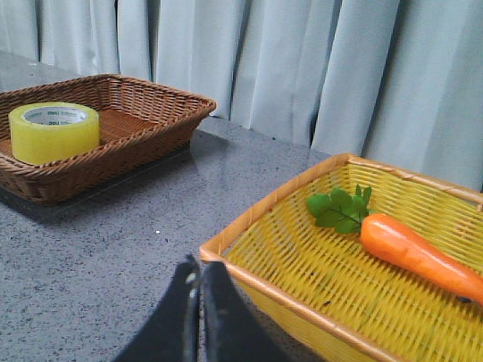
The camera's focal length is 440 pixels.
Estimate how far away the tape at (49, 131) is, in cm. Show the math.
Real size ≈ 10.5 cm
Opposite edges: (11, 136), (98, 128)
Size in pixels = √((98 - 11)² + (136 - 128)²) = 87 px
Depth = focal length · real size / size in pixels = 440 · 10.5 / 87 = 53.1 cm
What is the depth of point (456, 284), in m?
0.37
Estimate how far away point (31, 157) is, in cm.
54.0
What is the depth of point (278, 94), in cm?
70.4
